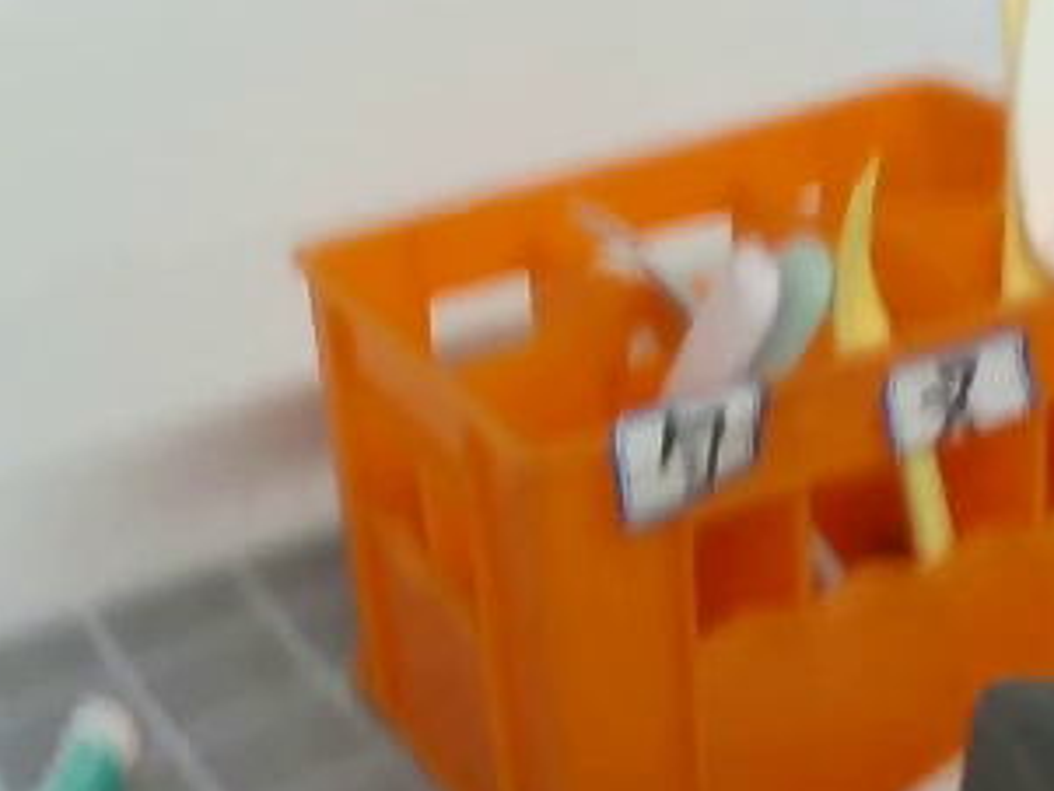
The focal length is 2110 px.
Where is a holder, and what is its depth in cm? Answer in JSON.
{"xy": [828, 624], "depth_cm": 48.7}
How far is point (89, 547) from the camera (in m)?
0.67
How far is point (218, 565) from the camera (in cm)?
68.7
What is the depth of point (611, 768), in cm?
48.2
